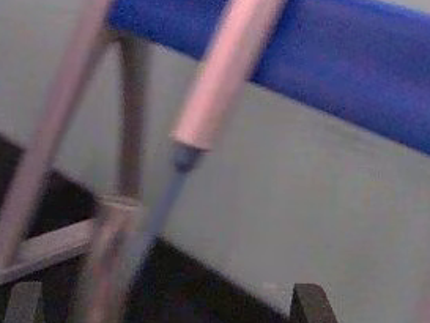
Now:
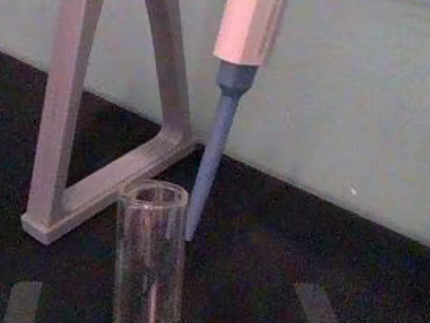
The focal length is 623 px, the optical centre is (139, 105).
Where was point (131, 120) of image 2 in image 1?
[85, 197]
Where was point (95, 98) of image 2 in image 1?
[56, 173]
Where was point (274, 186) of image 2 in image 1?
[201, 271]
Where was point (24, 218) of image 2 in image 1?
out of view
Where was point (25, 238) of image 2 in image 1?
out of view
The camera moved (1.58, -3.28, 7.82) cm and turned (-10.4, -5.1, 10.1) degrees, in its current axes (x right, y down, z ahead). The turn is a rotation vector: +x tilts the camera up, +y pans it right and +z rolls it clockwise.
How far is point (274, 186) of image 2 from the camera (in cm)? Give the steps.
Same point in image 1: (201, 271)
Lens distortion: small
With the camera's turn undone = (201, 271) rotated by (10.4, 5.1, -10.1) degrees = (273, 138)
Parallax in y = 138 - 186 = -48 px
Pixels from centre = 138 - 105 = 33 px
Depth = (focal length * move down - pixels from centre * move ahead) / parallax = (623 * (-3.28) - 33 * 7.82) / (-48) = (-2043.44 - 258.06) / (-48) = -2301.5 / (-48) = 47.9 cm
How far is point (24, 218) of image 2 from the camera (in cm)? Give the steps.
Same point in image 1: out of view, so can't triangulate
Estimated depth: about 42.3 cm
